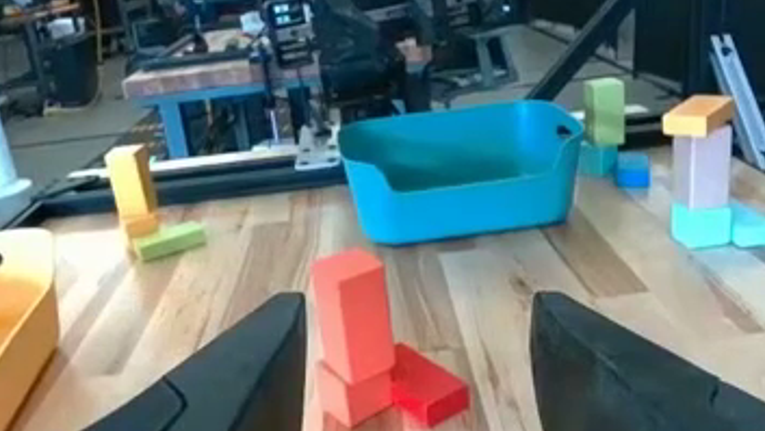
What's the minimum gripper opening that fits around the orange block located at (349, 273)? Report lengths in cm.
Just about 3.6 cm.
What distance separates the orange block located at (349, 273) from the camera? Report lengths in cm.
Around 35.0 cm.
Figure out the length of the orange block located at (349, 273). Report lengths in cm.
6.8 cm end to end.
